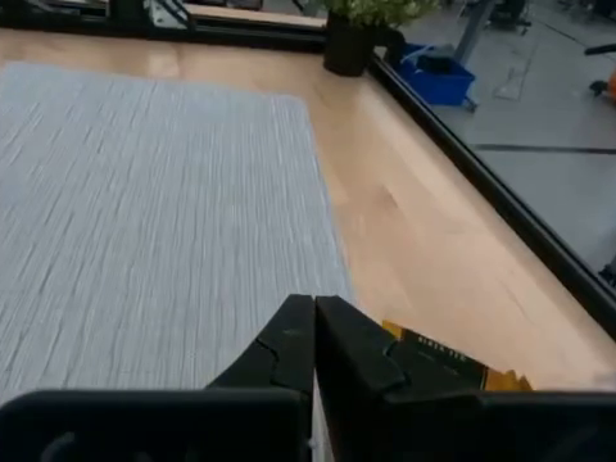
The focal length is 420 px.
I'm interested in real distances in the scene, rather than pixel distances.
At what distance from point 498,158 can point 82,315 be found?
93.23 inches

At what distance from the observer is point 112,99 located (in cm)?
44.6

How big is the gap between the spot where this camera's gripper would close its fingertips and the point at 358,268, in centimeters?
23.2

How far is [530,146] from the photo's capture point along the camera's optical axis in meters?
2.46

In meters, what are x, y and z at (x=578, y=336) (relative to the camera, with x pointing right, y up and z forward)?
(0.207, -0.082, 0.337)

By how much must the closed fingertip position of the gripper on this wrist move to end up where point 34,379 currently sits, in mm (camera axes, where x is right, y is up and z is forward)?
(-152, -63, 105)

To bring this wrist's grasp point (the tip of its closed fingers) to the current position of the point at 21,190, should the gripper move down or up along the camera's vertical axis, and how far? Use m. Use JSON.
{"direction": "up", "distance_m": 0.052}

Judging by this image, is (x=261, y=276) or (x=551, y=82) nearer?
(x=261, y=276)

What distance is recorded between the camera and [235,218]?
348 mm

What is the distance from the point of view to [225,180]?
1.259ft

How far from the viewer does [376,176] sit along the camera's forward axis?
0.45 meters

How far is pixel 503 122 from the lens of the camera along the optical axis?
103.79 inches

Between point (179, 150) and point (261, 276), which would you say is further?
point (179, 150)

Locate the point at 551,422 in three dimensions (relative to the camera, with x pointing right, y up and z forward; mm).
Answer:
(21, -16, 37)

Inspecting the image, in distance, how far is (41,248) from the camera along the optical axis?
0.28m

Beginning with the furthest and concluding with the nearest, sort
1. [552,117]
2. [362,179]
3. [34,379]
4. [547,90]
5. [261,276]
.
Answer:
[547,90] > [552,117] > [362,179] > [261,276] > [34,379]

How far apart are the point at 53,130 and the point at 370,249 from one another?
1.053ft

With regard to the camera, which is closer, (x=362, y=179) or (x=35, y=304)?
(x=35, y=304)

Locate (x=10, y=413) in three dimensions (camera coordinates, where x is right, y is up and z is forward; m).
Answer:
(-0.025, -0.016, 0.033)

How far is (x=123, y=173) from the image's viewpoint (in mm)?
357

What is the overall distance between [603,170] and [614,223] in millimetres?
557

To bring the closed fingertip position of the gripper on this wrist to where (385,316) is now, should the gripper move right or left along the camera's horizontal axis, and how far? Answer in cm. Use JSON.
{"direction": "right", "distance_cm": 5.5}

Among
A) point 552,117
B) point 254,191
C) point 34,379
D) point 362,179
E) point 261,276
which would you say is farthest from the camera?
point 552,117

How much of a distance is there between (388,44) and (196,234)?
0.51 meters

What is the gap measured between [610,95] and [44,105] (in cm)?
380.0

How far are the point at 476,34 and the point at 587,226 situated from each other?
5.044 feet

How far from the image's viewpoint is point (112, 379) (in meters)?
0.23
